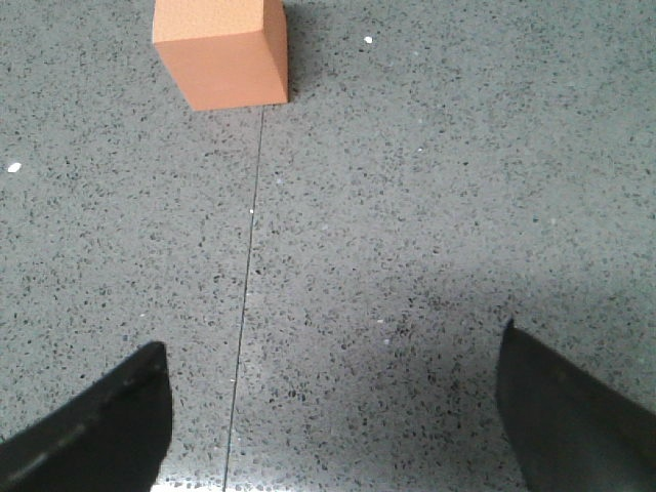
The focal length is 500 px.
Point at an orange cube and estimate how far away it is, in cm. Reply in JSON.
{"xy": [221, 48], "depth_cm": 26.5}
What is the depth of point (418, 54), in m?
0.31
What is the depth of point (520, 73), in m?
0.30
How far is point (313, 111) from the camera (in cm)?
30.8
